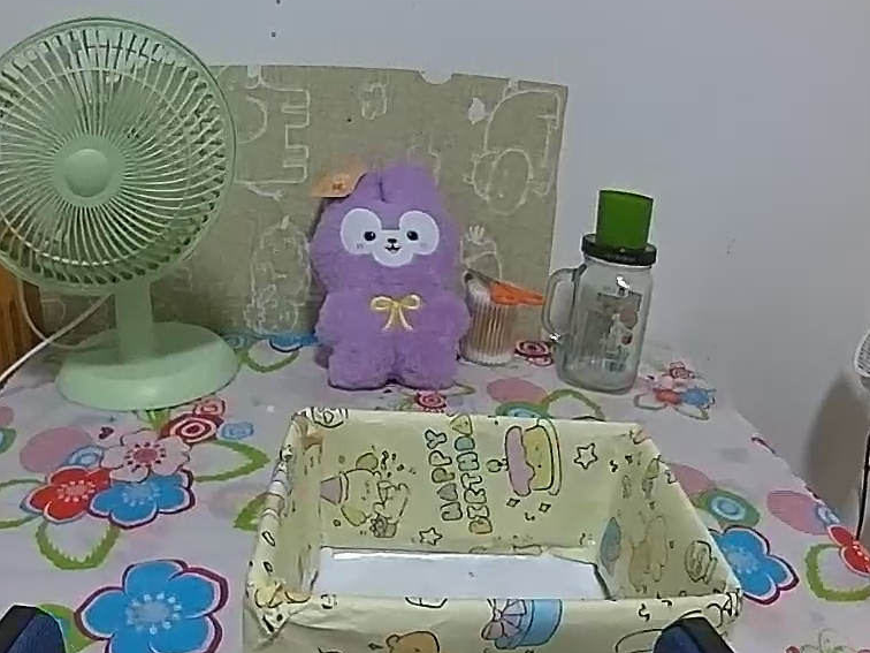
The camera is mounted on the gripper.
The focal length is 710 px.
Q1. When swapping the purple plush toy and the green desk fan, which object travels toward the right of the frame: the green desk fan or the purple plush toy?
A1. The green desk fan

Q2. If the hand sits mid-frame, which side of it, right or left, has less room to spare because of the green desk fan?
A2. Left

